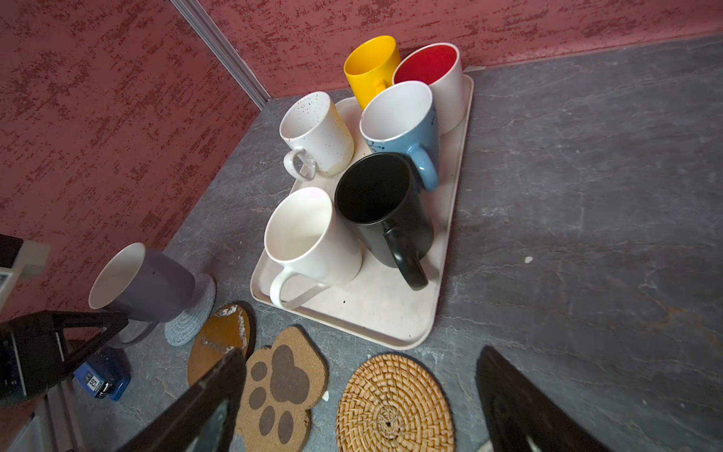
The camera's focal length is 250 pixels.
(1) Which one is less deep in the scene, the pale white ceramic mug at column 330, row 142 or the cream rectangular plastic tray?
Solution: cream rectangular plastic tray
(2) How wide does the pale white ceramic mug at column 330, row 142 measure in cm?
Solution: 9.1
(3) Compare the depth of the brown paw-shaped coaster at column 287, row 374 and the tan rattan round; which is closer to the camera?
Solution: tan rattan round
